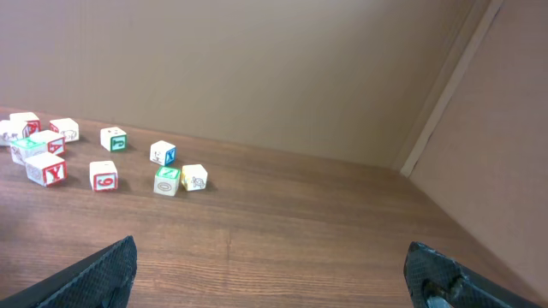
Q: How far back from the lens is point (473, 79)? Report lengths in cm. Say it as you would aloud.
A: sixty-one centimetres
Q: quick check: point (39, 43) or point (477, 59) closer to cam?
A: point (39, 43)
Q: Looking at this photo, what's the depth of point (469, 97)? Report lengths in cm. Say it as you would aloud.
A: sixty-one centimetres
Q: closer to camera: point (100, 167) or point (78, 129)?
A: point (100, 167)
